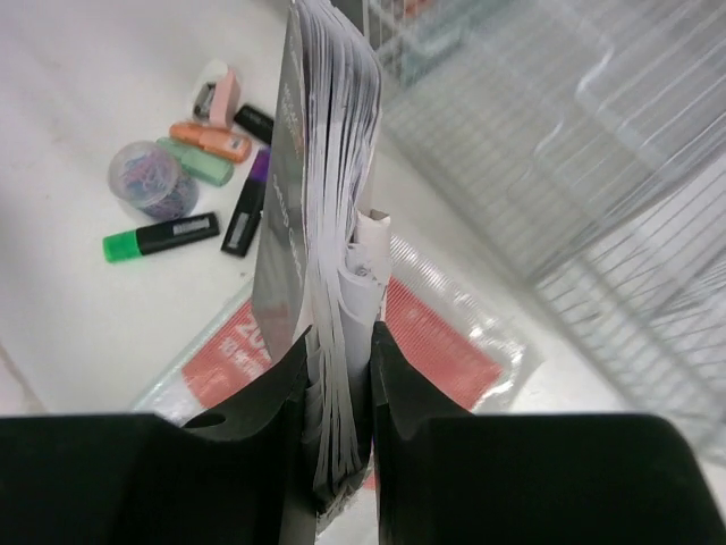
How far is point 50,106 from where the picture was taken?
0.47m

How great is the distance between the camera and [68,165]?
0.45m

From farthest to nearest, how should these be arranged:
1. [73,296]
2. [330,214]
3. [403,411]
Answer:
[73,296], [330,214], [403,411]

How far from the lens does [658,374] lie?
364 mm

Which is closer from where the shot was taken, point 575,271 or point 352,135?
point 352,135

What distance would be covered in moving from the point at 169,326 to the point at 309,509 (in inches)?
13.68

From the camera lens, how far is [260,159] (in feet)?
1.39

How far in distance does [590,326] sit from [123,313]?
41.1 centimetres

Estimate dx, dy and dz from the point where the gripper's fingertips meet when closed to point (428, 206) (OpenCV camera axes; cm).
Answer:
(6.3, -8.4, 26.6)

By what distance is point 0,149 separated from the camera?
1.503ft

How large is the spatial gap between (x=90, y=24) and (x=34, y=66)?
2.97 inches

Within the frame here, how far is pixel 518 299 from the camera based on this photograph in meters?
0.39

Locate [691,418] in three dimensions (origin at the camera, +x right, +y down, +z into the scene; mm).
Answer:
(260, 114, 353)

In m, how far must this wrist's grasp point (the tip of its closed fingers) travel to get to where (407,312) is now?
0.24

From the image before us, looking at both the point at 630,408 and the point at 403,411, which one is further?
the point at 630,408

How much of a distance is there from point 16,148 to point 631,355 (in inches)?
24.41

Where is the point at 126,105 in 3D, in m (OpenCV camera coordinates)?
(-0.249, -0.178, 0.463)

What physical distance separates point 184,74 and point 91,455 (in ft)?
1.71

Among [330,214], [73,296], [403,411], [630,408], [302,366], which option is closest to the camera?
[403,411]

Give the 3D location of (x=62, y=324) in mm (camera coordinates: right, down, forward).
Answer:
(-276, 44, 405)

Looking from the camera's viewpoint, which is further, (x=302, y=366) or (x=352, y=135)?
(x=352, y=135)

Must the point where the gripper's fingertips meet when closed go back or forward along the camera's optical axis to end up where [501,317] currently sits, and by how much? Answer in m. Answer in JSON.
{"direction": "forward", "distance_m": 0.235}

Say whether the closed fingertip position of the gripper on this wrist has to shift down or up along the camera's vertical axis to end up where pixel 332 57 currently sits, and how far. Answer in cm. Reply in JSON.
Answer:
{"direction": "up", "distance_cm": 8.8}

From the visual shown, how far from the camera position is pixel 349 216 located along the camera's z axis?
131 mm

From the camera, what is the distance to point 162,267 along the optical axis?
414mm

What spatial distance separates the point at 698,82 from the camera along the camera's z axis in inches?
16.72
